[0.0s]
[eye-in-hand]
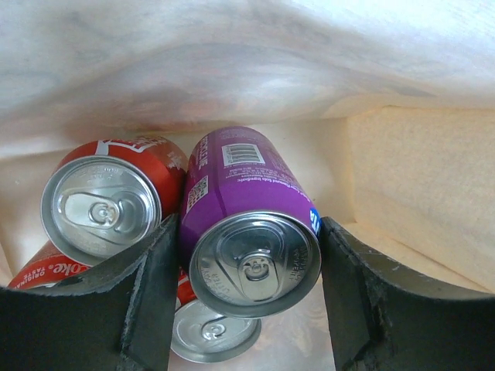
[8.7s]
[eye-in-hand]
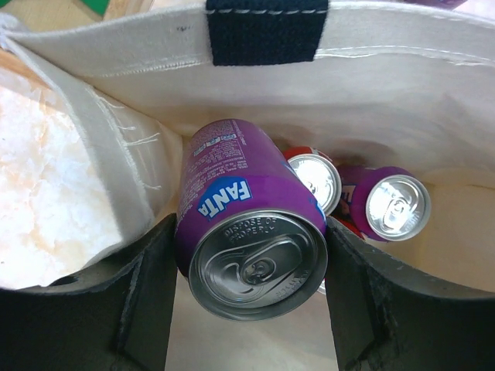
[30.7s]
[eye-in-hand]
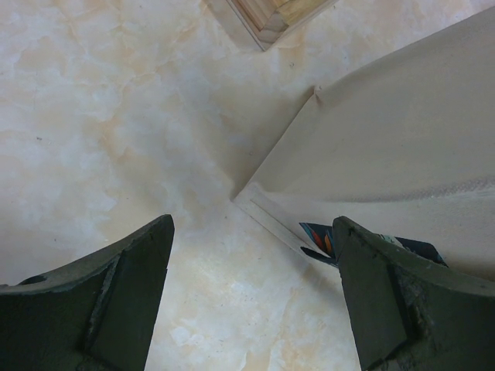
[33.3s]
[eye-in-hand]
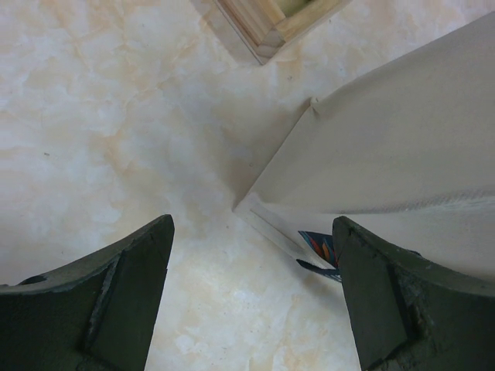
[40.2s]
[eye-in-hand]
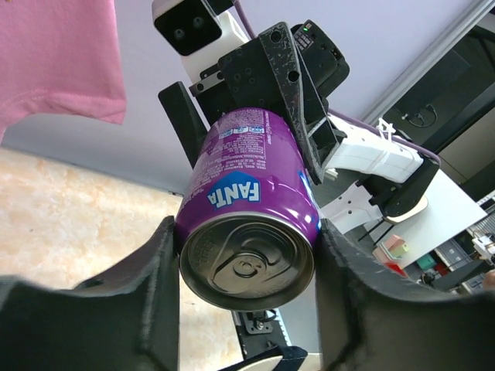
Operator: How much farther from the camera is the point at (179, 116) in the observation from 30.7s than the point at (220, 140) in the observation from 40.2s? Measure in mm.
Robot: 105 millimetres
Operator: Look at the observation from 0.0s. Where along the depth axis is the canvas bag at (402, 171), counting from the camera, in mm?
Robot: 193 millimetres
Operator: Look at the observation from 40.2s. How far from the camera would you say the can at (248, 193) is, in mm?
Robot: 115 millimetres
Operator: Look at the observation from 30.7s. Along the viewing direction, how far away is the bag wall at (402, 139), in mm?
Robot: 168 millimetres
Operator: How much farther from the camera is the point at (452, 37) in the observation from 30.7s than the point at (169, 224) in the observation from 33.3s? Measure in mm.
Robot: 35 millimetres
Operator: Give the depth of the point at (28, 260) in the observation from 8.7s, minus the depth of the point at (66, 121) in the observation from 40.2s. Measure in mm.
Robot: -254 millimetres
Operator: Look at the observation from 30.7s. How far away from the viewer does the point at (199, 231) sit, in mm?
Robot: 267 millimetres
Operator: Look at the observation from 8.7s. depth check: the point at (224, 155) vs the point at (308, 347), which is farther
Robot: the point at (308, 347)
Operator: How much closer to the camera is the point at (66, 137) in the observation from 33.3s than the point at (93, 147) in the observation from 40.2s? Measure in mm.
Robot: 405 millimetres
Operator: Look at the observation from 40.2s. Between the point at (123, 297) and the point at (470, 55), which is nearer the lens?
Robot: the point at (123, 297)
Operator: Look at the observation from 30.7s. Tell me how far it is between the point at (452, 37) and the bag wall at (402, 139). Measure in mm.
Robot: 73 millimetres
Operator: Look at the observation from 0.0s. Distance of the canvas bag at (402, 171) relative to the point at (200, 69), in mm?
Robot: 143 millimetres
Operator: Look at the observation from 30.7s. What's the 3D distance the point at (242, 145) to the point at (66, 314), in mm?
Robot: 229 millimetres
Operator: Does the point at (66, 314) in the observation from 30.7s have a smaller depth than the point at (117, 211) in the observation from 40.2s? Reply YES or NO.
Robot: YES
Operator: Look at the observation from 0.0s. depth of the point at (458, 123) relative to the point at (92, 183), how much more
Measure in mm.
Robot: 25 millimetres
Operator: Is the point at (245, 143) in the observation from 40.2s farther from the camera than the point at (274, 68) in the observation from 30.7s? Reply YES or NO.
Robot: NO
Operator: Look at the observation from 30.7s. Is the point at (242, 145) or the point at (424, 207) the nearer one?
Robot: the point at (424, 207)
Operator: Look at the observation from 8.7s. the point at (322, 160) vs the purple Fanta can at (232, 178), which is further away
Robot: the point at (322, 160)
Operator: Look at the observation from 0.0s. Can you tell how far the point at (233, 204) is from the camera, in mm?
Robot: 115 millimetres
